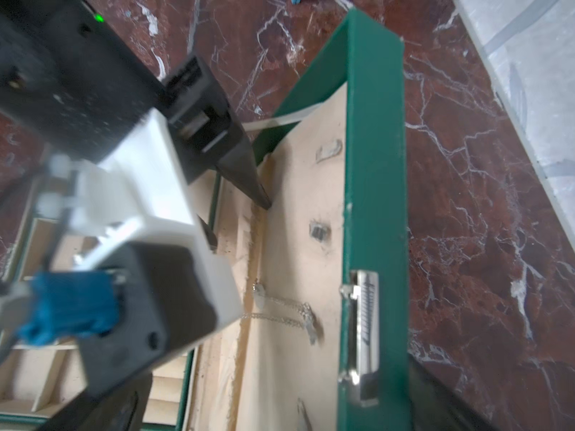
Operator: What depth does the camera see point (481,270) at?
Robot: 32.9 centimeters
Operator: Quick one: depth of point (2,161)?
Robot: 24.9 centimeters
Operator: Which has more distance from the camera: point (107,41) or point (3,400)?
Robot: point (3,400)
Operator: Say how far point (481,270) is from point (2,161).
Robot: 59.0 centimeters
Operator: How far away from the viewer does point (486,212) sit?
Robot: 34.8 centimeters
